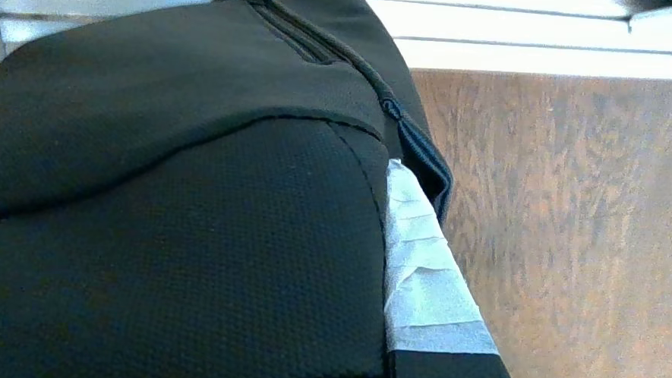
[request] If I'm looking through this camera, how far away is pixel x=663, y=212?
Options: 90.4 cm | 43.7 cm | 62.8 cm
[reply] 90.4 cm
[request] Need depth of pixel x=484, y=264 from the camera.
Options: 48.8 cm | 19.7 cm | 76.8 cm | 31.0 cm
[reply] 76.8 cm
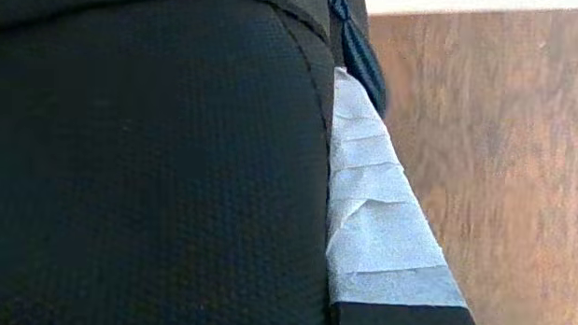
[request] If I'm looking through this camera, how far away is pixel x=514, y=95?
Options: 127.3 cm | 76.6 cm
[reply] 76.6 cm
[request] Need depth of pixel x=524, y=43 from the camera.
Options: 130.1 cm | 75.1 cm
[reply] 75.1 cm
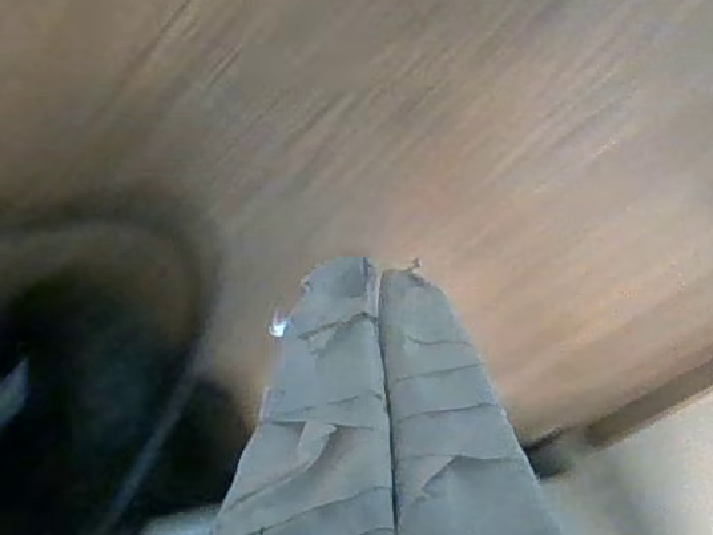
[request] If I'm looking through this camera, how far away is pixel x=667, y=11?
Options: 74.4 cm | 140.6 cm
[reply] 74.4 cm
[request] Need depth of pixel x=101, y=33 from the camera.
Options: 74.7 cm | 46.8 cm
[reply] 46.8 cm
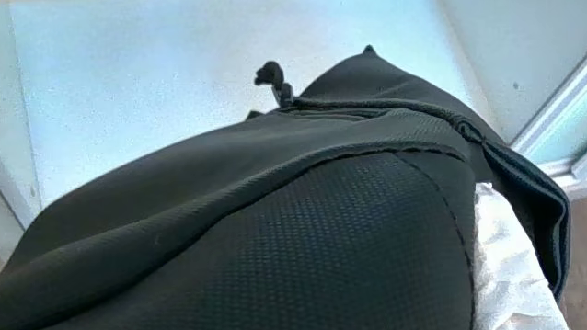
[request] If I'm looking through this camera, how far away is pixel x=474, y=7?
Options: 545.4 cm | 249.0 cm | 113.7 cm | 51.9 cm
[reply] 113.7 cm
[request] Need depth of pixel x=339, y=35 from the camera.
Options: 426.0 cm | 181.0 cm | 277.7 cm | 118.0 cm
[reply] 118.0 cm
